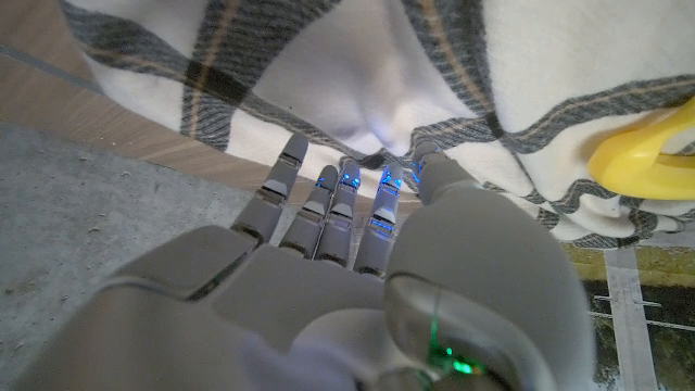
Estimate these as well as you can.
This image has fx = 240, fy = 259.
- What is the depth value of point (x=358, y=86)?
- About 15.9 cm.
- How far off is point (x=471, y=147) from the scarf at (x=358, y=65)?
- That's roughly 12.6 cm.
